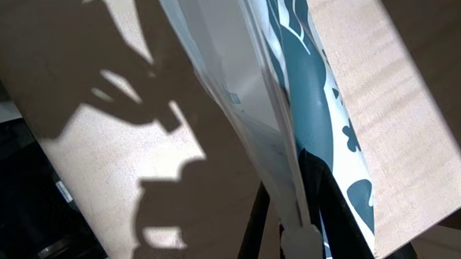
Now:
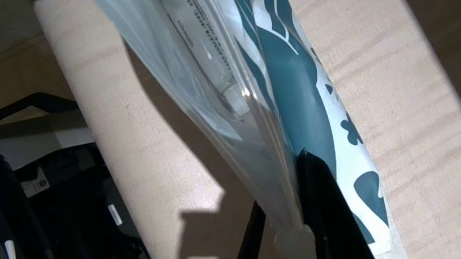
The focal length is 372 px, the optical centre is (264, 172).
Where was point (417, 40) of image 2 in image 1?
out of view
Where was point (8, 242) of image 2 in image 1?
out of view
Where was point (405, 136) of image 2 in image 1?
[351, 86]
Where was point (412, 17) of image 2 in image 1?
out of view
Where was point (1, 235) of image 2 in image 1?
out of view
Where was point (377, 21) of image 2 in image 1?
out of view
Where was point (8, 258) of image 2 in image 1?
out of view
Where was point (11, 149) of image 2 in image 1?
out of view
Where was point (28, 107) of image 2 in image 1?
out of view
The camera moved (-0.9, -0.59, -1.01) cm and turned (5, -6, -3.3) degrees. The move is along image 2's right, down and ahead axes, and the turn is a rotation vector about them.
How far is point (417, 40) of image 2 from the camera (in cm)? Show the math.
In image 1: out of view, so can't triangulate
Depth by eye ≈ 22.5 cm
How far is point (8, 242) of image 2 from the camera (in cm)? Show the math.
In image 1: out of view, so can't triangulate
Depth by eye ≈ 31.8 cm
